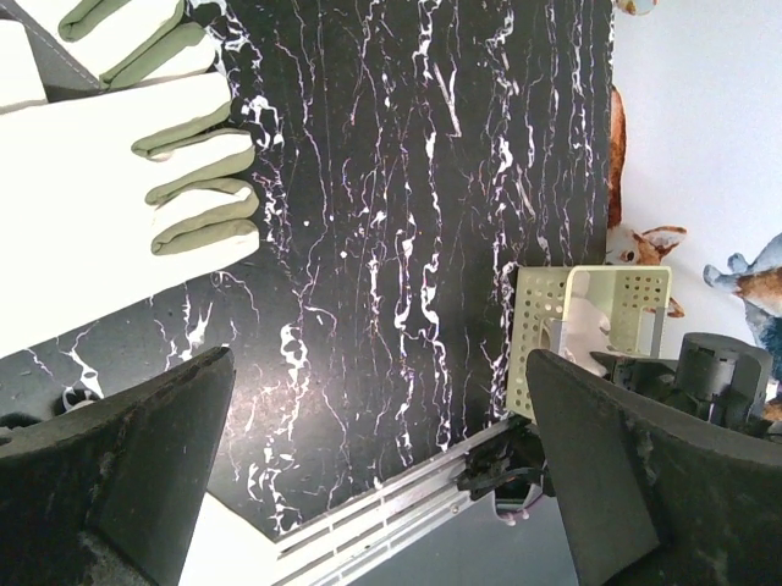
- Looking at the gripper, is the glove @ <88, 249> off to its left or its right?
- left
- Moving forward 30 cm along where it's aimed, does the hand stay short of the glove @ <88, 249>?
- no
